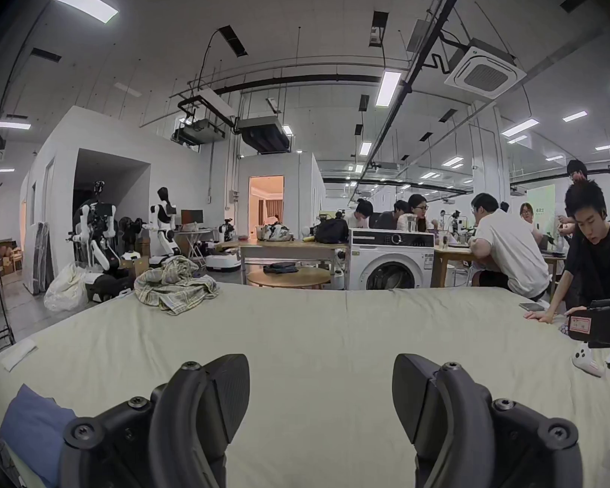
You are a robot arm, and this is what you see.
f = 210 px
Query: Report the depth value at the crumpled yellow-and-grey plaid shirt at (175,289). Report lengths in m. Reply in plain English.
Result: It's about 0.73 meters away.
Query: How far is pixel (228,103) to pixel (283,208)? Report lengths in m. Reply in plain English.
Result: The distance is about 3.71 meters.
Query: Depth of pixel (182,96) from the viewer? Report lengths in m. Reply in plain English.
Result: Pixel (182,96) sits about 3.64 meters away.
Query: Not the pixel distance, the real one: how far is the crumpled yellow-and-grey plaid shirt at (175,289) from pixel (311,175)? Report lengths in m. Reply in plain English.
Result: My estimate is 6.05 meters.
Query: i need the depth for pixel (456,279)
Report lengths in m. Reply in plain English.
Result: Around 2.23 meters.
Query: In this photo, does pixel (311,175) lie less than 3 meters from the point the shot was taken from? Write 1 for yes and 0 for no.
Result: 0
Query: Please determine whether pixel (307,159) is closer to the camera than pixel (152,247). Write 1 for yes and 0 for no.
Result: 0
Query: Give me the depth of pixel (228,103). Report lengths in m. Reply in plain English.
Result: 5.26 meters, roughly.
